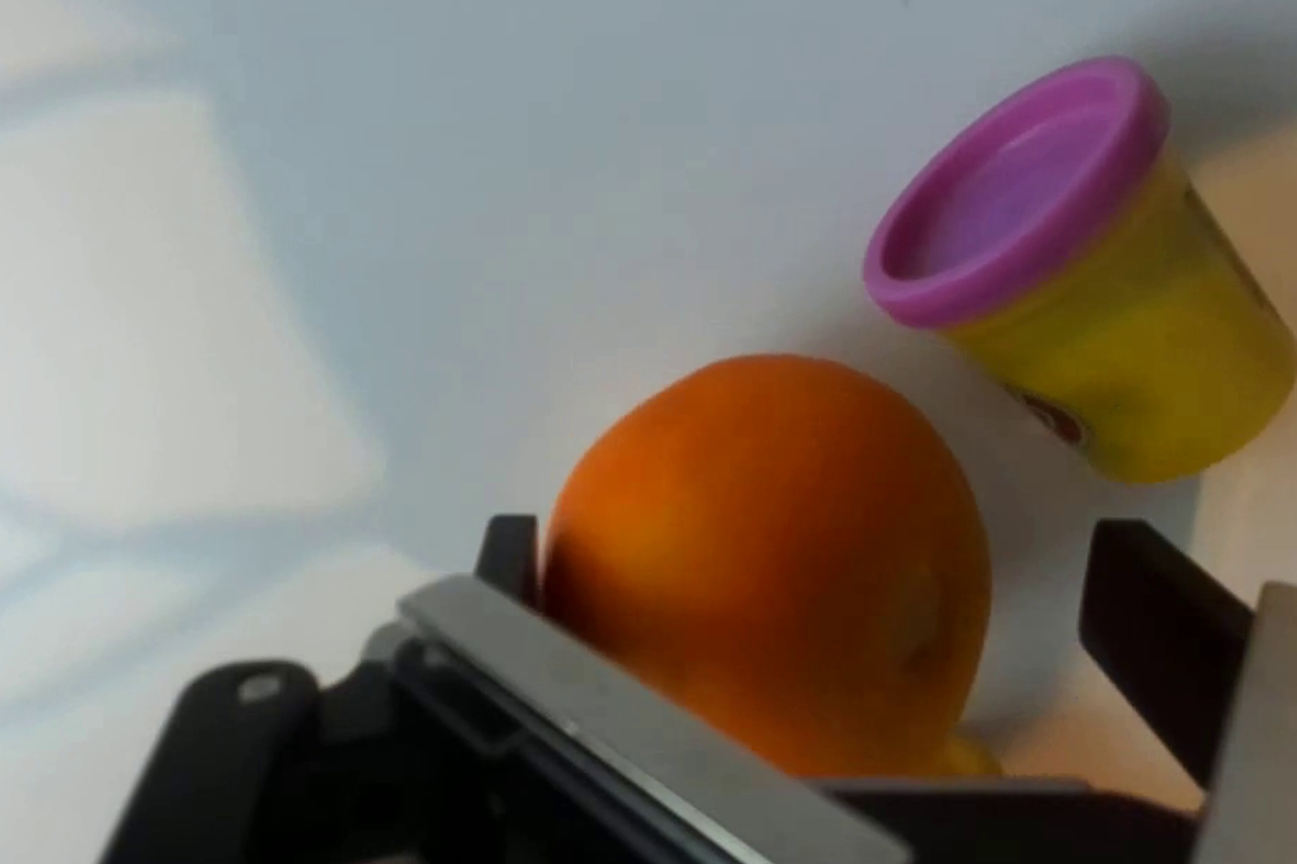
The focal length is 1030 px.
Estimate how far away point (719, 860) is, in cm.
7.6
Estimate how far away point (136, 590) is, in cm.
22.6
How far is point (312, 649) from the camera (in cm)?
22.7
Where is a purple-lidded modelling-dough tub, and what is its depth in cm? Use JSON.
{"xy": [1122, 305], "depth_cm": 14.7}
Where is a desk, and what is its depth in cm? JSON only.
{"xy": [127, 263], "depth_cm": 20.5}
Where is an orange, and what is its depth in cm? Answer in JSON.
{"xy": [773, 502], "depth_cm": 14.7}
